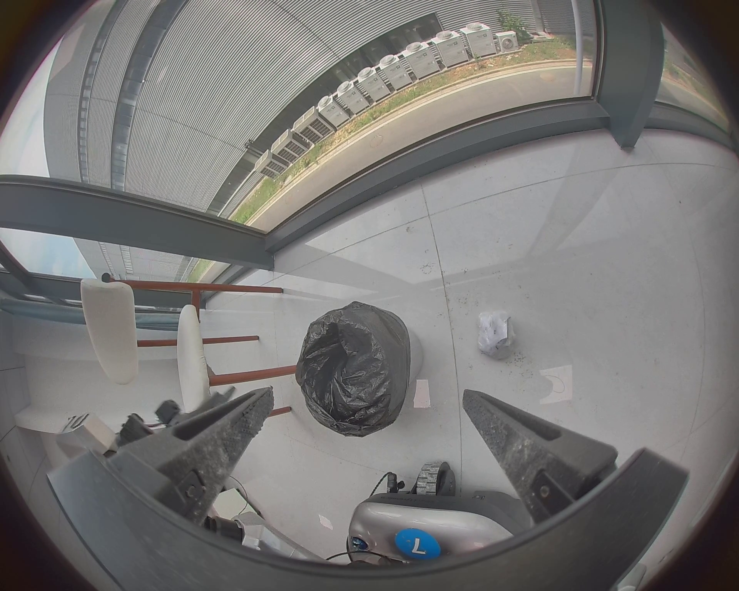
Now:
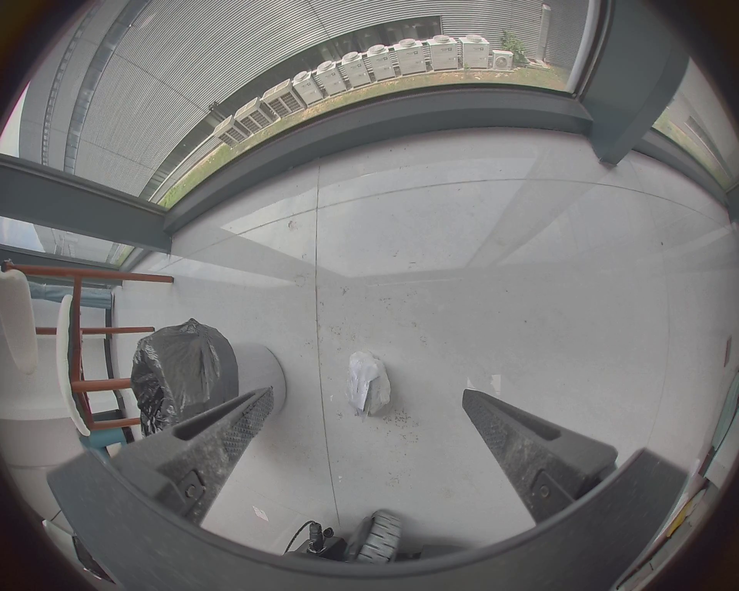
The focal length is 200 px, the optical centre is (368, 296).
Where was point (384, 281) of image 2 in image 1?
[493, 260]
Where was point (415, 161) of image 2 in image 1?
[494, 173]
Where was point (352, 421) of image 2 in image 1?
[480, 370]
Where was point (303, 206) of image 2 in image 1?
[416, 215]
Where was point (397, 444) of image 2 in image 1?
[517, 383]
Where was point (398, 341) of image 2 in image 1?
[510, 300]
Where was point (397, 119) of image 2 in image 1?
[477, 144]
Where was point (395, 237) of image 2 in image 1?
[494, 229]
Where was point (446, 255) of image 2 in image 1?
[531, 236]
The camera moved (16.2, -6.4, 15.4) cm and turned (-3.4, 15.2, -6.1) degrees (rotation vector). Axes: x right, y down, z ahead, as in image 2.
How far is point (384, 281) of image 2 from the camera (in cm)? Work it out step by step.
In image 1: (493, 260)
Lens distortion: too large to triangulate
Depth ≈ 34.7 cm
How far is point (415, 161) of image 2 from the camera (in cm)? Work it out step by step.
In image 1: (494, 173)
Lens distortion: too large to triangulate
Depth ≈ 34.5 cm
